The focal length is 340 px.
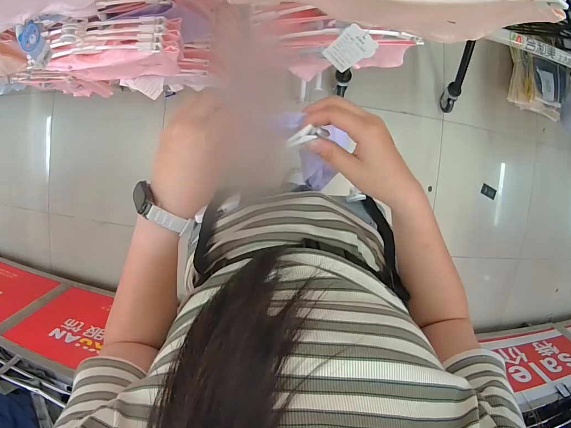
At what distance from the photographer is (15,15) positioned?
257 mm

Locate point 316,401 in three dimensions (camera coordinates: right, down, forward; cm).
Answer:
(2.2, 11.8, 19.1)

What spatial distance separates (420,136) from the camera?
1.400 m

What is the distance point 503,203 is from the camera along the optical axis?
1459 millimetres

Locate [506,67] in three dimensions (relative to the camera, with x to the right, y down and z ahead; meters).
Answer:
(1.151, -0.700, 1.355)

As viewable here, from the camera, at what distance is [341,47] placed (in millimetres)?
339

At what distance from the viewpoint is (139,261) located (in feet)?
1.021

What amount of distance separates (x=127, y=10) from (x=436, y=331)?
0.666 metres

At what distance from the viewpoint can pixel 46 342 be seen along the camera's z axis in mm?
888

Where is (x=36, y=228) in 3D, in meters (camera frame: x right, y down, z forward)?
(-1.291, 0.102, 1.447)

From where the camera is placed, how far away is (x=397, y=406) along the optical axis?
0.194 m

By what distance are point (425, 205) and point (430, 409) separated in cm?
20.5

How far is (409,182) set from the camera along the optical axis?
32.7 centimetres

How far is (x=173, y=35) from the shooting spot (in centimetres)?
46.3
